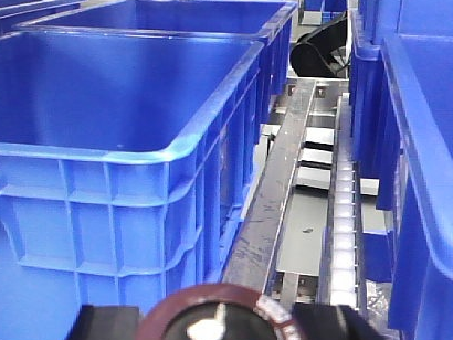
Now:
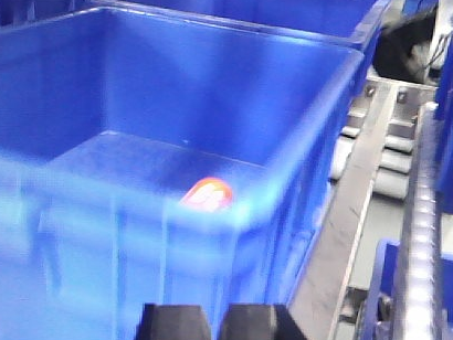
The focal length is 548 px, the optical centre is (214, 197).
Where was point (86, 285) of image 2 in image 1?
[46, 244]
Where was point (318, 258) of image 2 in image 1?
[253, 223]
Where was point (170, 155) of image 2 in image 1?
hidden
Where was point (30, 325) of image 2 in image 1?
out of view
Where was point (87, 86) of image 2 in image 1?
[21, 105]
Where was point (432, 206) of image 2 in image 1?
[351, 175]
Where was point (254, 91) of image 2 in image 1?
[178, 90]
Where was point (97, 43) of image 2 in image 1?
[26, 64]
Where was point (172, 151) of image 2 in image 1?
hidden
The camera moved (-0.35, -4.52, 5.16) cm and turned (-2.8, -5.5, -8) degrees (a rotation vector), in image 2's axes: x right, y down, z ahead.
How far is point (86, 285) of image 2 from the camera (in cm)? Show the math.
In image 1: (46, 244)
Lens distortion: small
With the camera's turn undone = (46, 244) rotated by (2.8, 5.5, 8) degrees = (99, 197)
Disparity in y = 197 - 285 = -88 px
Pixels from centre = 197 - 197 = 0 px
Depth = (focal length * move down - pixels from centre * move ahead) / disparity = (548 * (-4.52) - 0 * 5.16) / (-88) = (-2476.96 - 0) / (-88) = -2476.96 / (-88) = 28.1 cm
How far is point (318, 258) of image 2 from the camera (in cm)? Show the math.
In image 1: (253, 223)
Lens distortion: small
With the camera's turn undone = (253, 223) rotated by (2.8, 5.5, 8) degrees = (304, 205)
Disparity in y = 205 - 258 = -53 px
Pixels from centre = 205 - 197 = 8 px
Depth = (focal length * move down - pixels from centre * move ahead) / disparity = (548 * (-4.52) - 8 * 5.16) / (-53) = (-2476.96 - 41.28) / (-53) = -2518.24 / (-53) = 47.5 cm
